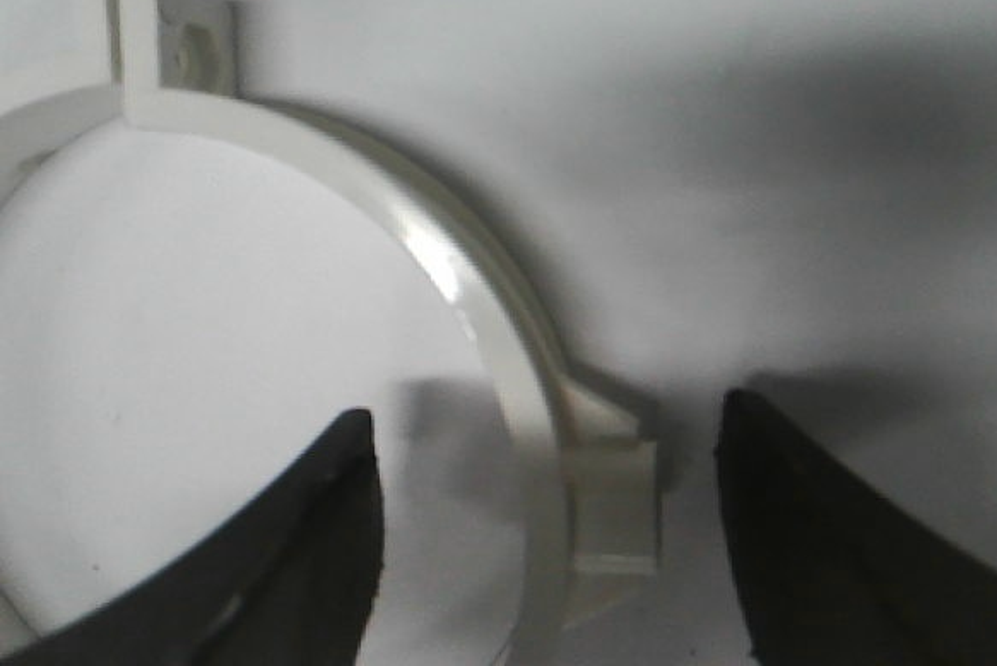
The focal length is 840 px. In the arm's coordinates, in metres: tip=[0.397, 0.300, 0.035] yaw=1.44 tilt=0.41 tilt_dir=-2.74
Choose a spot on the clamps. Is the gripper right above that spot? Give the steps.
Clamps: pixel (464, 274)
Where the gripper would land: (563, 466)
Error right in the picture ~ -0.013 m
Error up in the picture ~ 0.027 m
Picture right, in the arm's axes = (cos(yaw), sin(yaw)) = (cos(1.44), sin(1.44)) = (0.130, 0.991)
Picture up, in the arm's axes = (-sin(yaw), cos(yaw)) = (-0.991, 0.130)
Move = error right * picture right + error up * picture up = -0.013 * (0.130, 0.991) + 0.027 * (-0.991, 0.130) = (-0.028, -0.009) m
Goal = tip + move = (0.397, 0.300) + (-0.028, -0.009) = (0.369, 0.291) m
Length of the move = sqrt((-0.028)**2 + (-0.009)**2) = 0.029 m
Lined up (within 0.02 m)? 0.029 >= 0.02, so no
